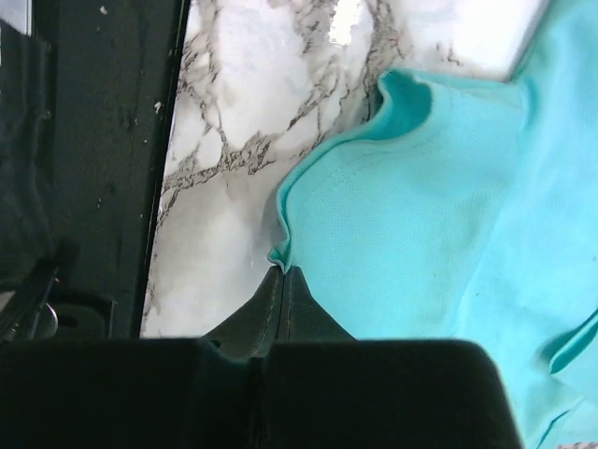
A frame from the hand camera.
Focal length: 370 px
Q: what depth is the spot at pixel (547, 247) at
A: 192 mm.
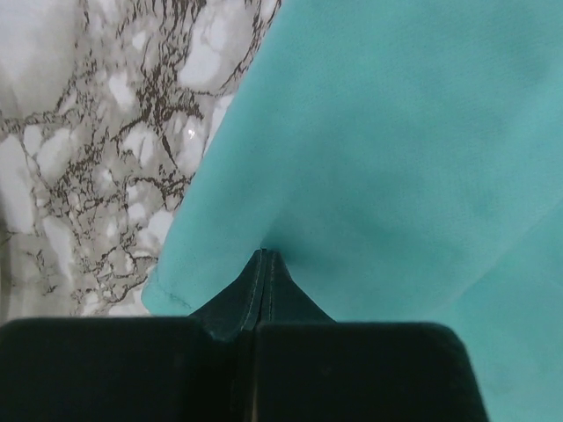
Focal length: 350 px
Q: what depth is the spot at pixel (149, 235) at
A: 179 mm.
